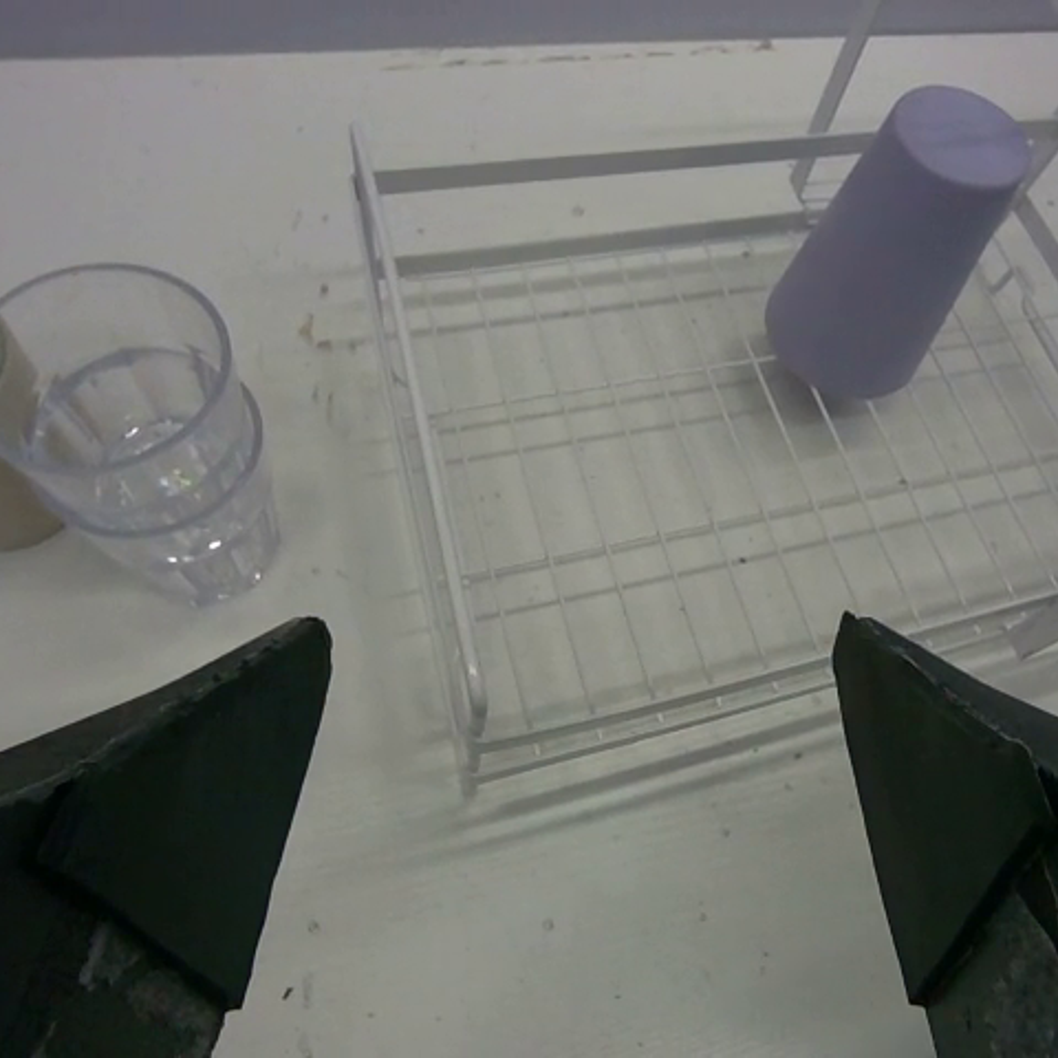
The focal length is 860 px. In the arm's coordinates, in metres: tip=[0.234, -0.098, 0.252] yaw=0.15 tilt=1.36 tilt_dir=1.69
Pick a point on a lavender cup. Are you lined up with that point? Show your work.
Lavender cup: at (895, 243)
Going straight down, the gripper lands at: (513, 880)
Offset right in the picture ≈ 0.140 m
Offset up in the picture ≈ 0.235 m
Picture right, in the arm's axes = (cos(yaw), sin(yaw)) = (cos(0.15), sin(0.15)) = (0.989, 0.149)
Picture up, in the arm's axes = (-sin(yaw), cos(yaw)) = (-0.149, 0.989)
Move = offset right × picture right + offset up × picture up = 0.140 × (0.989, 0.149) + 0.235 × (-0.149, 0.989) = (0.103, 0.253) m
New position = tip + move = (0.234, -0.098) + (0.103, 0.253) = (0.337, 0.155) m
Length of the move = √(0.103² + 0.253²) = 0.273 m
Lined up (within 0.02 m)? 0.273 ≥ 0.02, so no
